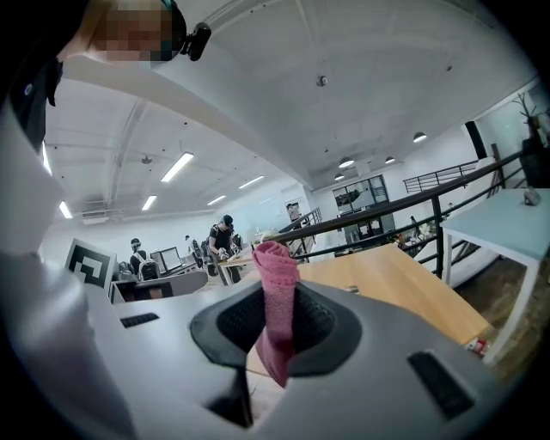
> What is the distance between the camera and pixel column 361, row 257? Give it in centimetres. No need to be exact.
75 cm
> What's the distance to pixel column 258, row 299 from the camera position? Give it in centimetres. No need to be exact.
8 cm
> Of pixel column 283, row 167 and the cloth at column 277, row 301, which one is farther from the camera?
Pixel column 283, row 167
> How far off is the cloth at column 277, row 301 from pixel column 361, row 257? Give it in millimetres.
883 mm
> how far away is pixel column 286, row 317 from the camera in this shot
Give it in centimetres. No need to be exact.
8 cm
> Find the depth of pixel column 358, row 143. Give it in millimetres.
4461 mm
